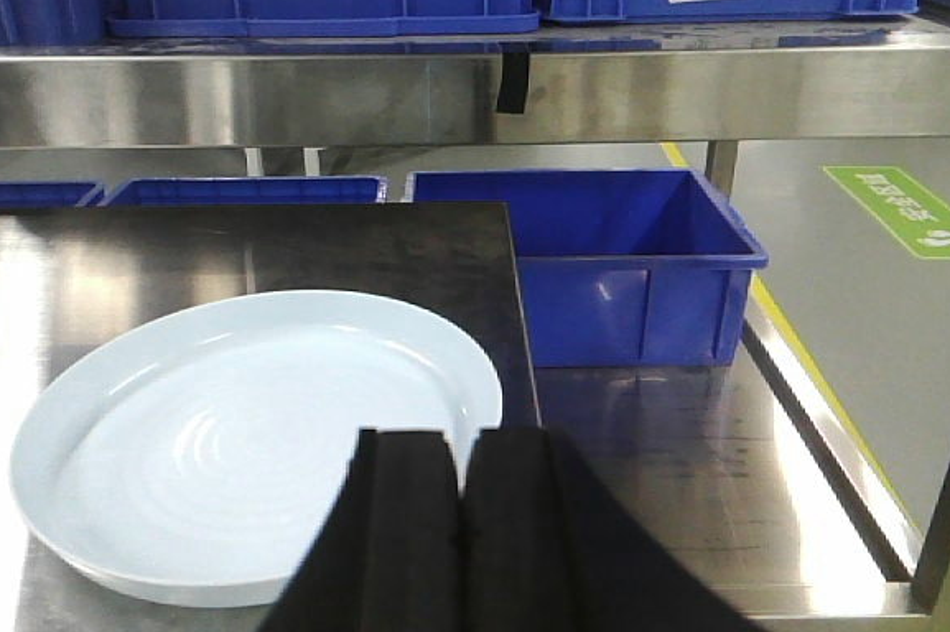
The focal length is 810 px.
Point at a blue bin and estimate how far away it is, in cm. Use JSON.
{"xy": [639, 260], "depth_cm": 107.6}
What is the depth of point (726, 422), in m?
1.07
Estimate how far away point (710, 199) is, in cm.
111.5
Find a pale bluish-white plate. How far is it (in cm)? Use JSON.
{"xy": [181, 461], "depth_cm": 29.6}
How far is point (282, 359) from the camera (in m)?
0.35
